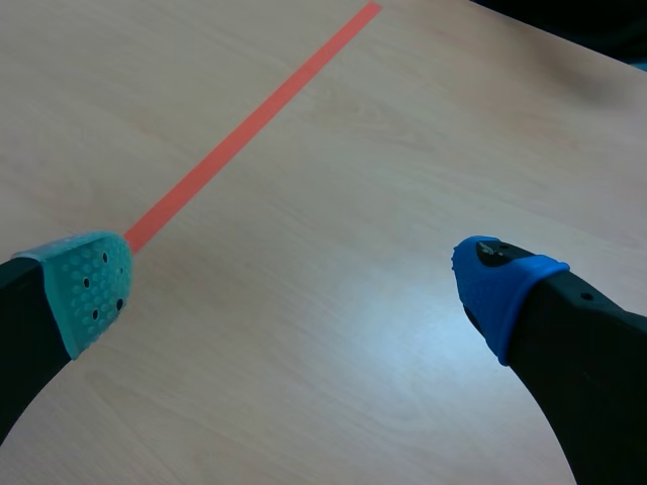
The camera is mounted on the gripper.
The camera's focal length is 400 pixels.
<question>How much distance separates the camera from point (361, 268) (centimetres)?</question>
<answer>34.7 cm</answer>
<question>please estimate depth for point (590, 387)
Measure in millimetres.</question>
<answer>70 mm</answer>
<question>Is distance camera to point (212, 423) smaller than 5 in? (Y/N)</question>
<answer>N</answer>
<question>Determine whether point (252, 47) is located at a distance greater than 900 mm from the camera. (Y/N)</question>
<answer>N</answer>
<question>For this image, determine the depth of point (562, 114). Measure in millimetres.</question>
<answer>472 mm</answer>
